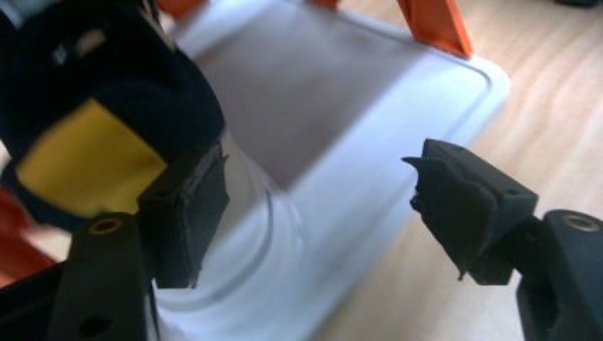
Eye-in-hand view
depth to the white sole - 4 inches
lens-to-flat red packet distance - flat red packet not visible
